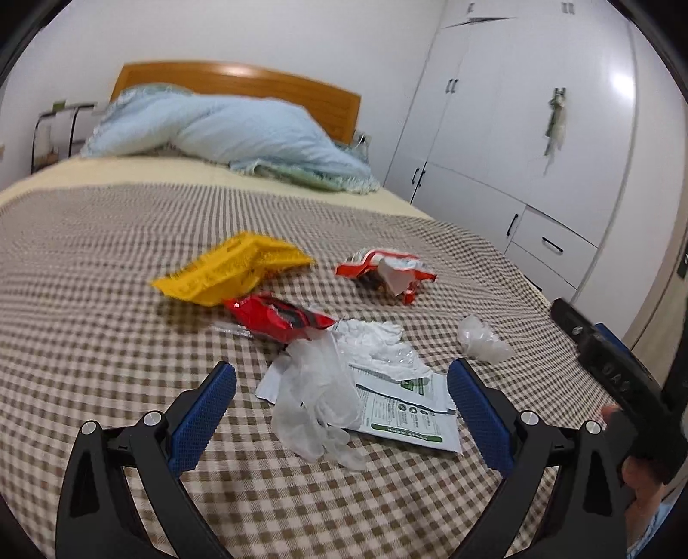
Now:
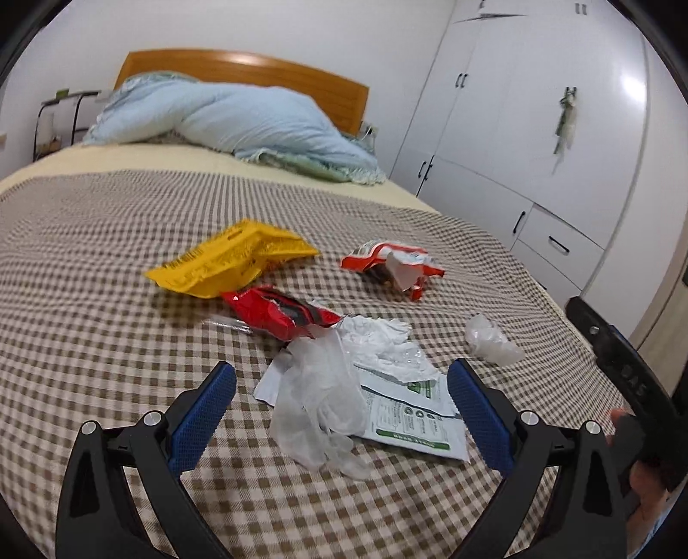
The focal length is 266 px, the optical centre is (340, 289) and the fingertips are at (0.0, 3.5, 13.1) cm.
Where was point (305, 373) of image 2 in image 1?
[303, 373]
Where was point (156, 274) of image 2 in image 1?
[161, 284]
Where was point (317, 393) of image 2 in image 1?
[314, 391]
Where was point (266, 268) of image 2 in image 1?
[264, 276]
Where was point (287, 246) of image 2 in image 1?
[284, 255]
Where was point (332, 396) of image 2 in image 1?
[328, 394]
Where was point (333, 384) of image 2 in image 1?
[329, 382]
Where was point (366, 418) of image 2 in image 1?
[361, 414]
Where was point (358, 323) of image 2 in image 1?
[352, 326]
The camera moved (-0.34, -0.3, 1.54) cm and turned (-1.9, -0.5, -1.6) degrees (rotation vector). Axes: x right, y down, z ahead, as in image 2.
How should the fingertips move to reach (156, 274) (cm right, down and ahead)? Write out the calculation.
In image 1: (161, 284)
Lens distortion: too large to triangulate
Estimated depth ≈ 18.3 cm
Right of the camera ≈ -15.3 cm
Down from the camera ≈ -1.2 cm
From the fingertips = (right, down, depth) - fingertips = (-15.3, -1.2, 18.3) - (0.0, 3.5, 13.1) = (-15.3, -4.7, 5.2) cm
If I closed now, would that point be between the fingertips? no
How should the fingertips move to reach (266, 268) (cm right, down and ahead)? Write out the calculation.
In image 1: (264, 276)
Lens distortion: small
Corrected for the turn = (264, 276) rotated by (1.9, 0.5, 1.6) degrees = (267, 265)
Shift in y = 265 - 268 = -3 px, too small to triangulate
Estimated depth ≈ 27.7 cm
Right of the camera ≈ -7.9 cm
Down from the camera ≈ -2.3 cm
From the fingertips = (right, down, depth) - fingertips = (-7.9, -2.3, 27.7) - (0.0, 3.5, 13.1) = (-7.9, -5.8, 14.6) cm
If I closed now, would that point be between the fingertips? no
